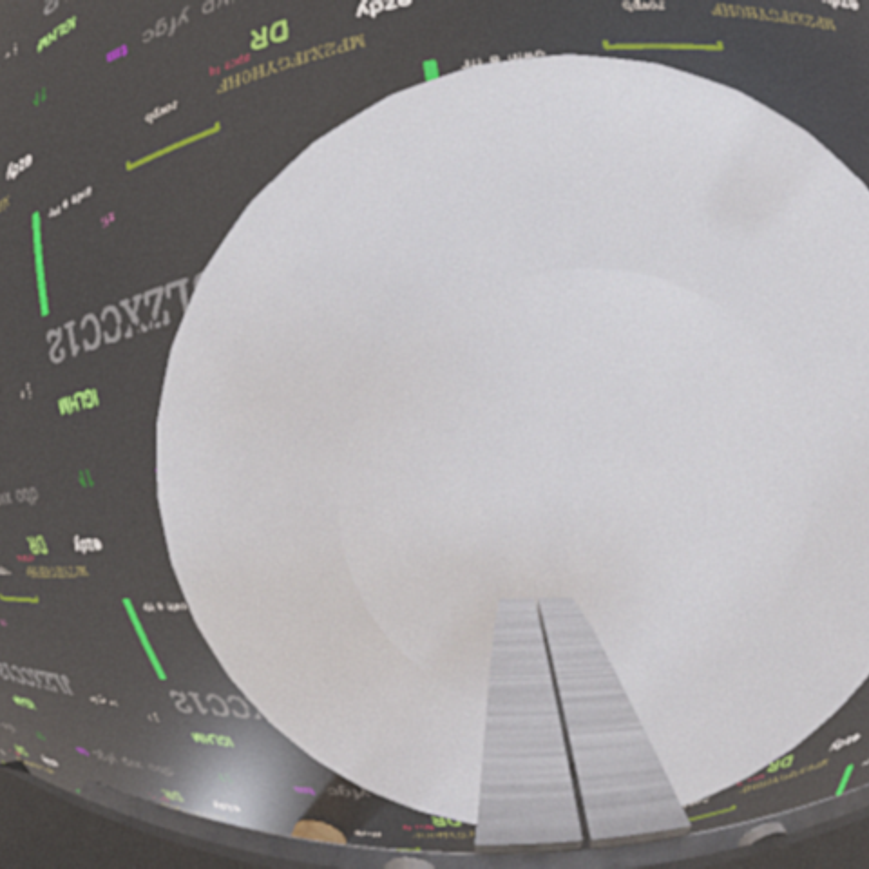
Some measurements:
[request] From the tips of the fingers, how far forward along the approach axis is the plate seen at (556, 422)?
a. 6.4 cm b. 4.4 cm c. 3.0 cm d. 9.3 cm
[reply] b
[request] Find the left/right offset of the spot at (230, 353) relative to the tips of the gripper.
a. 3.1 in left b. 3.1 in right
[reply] a
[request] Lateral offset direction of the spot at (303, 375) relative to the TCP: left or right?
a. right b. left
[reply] b
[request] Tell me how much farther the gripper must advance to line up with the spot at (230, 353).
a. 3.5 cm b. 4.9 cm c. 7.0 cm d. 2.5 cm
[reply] a
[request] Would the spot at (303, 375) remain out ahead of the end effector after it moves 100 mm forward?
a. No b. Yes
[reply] a
